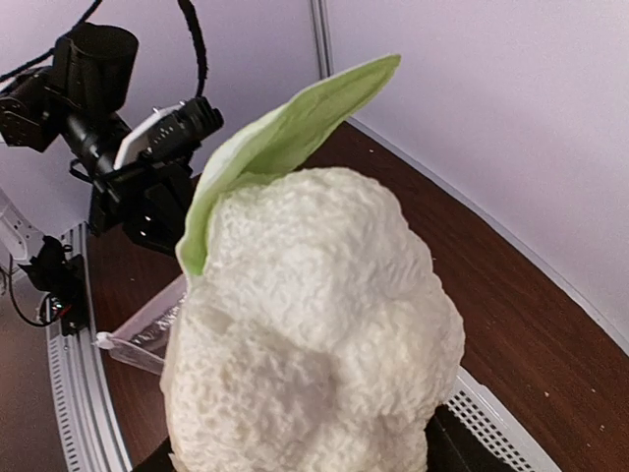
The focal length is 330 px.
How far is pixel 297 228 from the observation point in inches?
2.57

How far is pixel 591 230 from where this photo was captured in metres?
0.384

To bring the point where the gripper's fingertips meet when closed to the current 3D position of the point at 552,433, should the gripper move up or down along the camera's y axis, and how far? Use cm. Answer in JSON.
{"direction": "down", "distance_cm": 21.4}

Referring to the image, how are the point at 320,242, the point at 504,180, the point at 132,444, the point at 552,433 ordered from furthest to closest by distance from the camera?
the point at 504,180 → the point at 132,444 → the point at 552,433 → the point at 320,242

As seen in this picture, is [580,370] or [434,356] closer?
[434,356]

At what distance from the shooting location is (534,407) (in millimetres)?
345

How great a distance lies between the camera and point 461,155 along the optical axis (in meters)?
0.569

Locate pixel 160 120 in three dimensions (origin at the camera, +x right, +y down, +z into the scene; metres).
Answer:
(-0.104, -0.074, 0.193)

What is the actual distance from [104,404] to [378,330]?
1.775ft

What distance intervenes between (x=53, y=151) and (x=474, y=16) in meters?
0.847

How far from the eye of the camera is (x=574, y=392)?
0.342m

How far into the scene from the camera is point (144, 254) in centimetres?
59.1

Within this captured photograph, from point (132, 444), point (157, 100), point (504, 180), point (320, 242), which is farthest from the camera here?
point (157, 100)

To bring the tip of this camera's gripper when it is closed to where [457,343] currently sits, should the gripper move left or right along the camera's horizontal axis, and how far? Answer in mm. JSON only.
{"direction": "right", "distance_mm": 31}

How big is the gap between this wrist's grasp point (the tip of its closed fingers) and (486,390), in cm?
27.7

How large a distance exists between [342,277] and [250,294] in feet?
0.059

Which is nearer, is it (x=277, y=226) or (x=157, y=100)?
(x=277, y=226)

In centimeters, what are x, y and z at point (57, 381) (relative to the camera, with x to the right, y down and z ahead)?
(-46.0, 25.9, 41.9)

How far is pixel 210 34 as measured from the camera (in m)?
0.608

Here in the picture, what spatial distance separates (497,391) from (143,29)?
87.0 cm

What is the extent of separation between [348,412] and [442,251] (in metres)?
0.514

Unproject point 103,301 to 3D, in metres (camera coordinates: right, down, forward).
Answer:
(-0.403, 0.126, 0.525)

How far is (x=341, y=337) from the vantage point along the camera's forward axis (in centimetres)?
6.1

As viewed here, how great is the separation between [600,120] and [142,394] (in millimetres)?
742

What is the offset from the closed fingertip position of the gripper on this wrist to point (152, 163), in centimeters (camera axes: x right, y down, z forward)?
(-13.4, -11.0, 14.7)

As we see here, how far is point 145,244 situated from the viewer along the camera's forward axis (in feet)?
0.847
